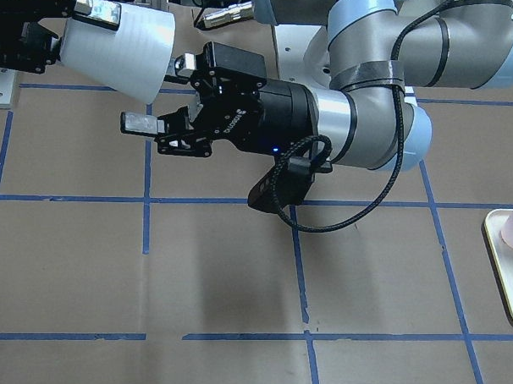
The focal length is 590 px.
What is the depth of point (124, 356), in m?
0.83
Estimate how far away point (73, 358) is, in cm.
83.1
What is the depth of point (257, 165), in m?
1.02
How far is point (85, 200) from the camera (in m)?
0.96
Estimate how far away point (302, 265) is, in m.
0.92
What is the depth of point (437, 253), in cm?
94.3
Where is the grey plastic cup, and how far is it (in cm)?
(134, 61), 49.2 cm
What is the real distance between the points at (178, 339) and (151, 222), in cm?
20.4
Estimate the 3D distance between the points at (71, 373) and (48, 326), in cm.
8.1
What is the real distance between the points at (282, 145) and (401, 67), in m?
0.18
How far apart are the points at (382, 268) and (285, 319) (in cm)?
18.6
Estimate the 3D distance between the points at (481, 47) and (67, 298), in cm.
62.3
